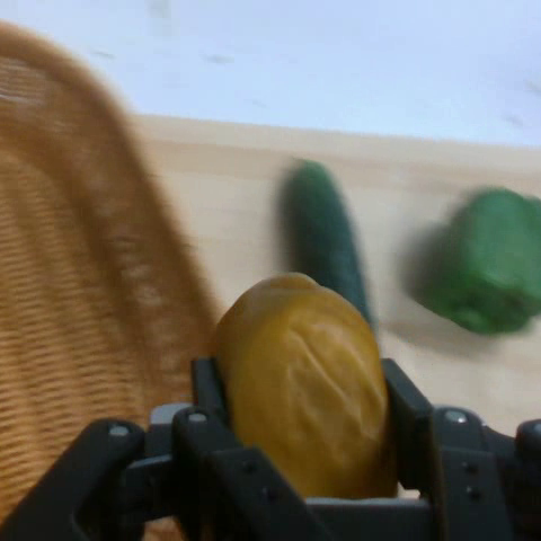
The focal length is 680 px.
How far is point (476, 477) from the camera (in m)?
0.107
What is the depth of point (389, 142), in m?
0.479
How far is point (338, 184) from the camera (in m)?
0.462
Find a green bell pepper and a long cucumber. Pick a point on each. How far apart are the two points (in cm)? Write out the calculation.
Green bell pepper: at (486, 260), depth ~ 38.2 cm
Long cucumber: at (320, 238), depth ~ 41.7 cm
Offset across the image ~ 8.5 cm
Depth offset = 41.7 - 38.2 = 3.5 cm
Distance = sqrt(offset across the image**2 + depth offset**2) = sqrt(8.5**2 + 3.5**2) = 9.2 cm
